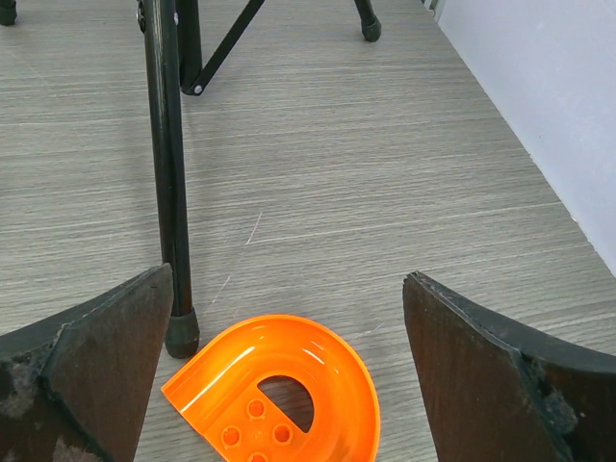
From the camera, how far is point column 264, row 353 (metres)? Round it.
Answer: about 0.21 metres
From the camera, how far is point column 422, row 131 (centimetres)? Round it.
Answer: about 35 centimetres
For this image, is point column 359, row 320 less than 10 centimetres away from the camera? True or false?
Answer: false
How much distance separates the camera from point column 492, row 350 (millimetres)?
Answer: about 85 millimetres
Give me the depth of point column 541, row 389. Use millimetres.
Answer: about 69 millimetres
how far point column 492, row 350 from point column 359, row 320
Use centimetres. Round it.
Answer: about 16 centimetres
